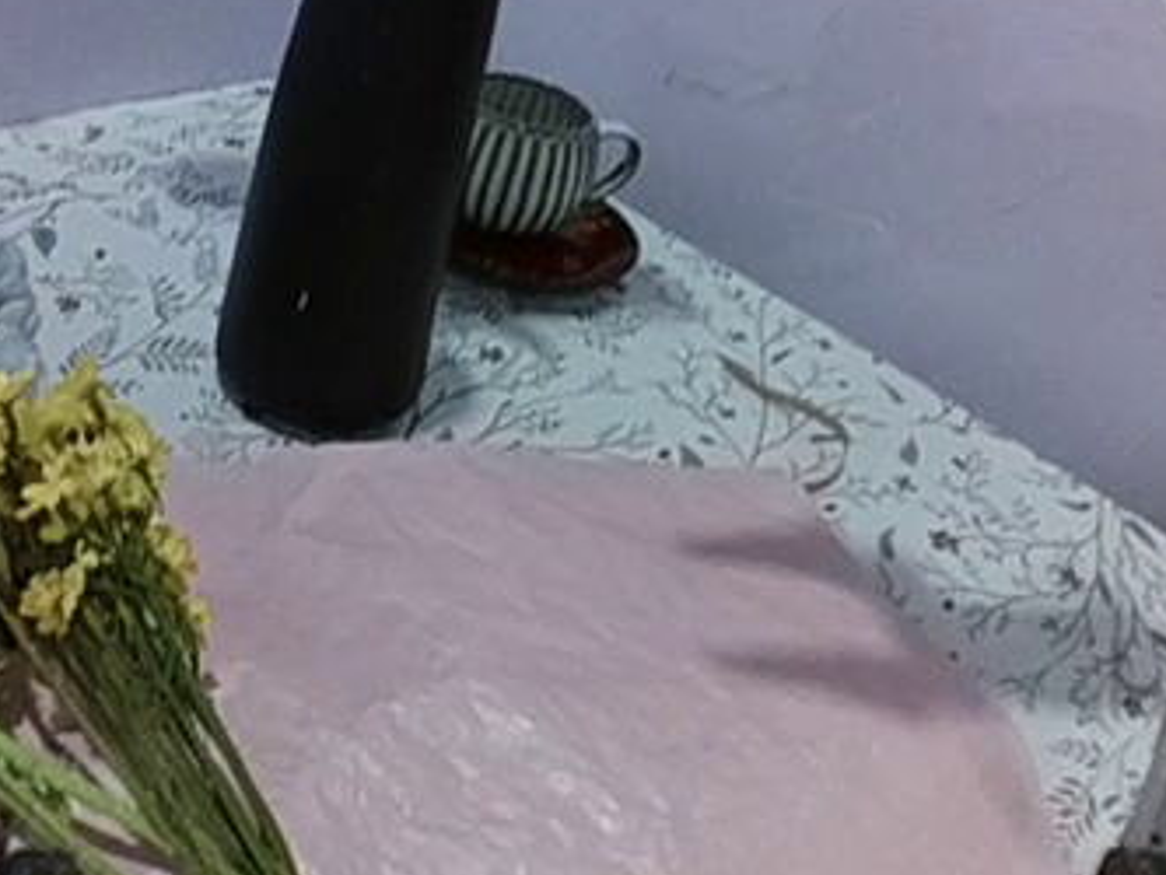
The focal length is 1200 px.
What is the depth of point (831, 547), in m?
0.54
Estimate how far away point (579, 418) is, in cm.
58.3
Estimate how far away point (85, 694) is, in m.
0.32
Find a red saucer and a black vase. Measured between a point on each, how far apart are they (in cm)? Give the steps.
Red saucer: pixel (579, 257), depth ≈ 69.1 cm
Black vase: pixel (362, 159), depth ≈ 44.8 cm
Difference in the image plane ≈ 8.6 cm
Depth difference = 69.1 - 44.8 = 24.3 cm
Straight-line distance = sqrt(difference in the image plane^2 + depth difference^2) = sqrt(8.6^2 + 24.3^2) = 25.8 cm
